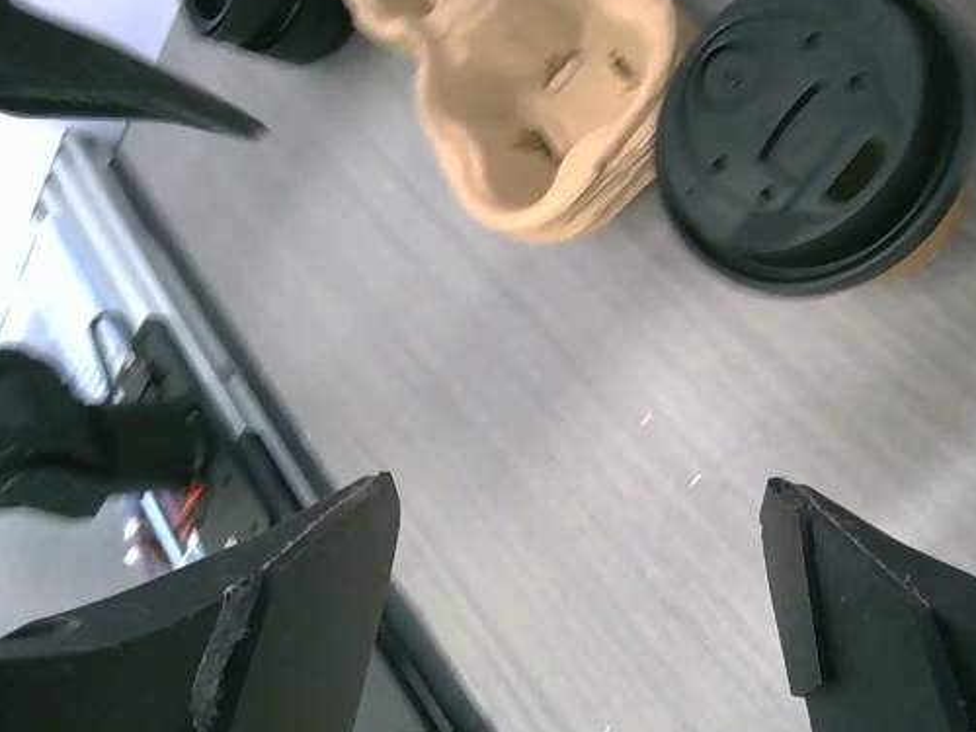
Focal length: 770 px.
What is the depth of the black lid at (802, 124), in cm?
20.2
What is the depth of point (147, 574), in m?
0.546
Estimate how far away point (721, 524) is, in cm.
31.8
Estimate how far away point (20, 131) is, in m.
0.606
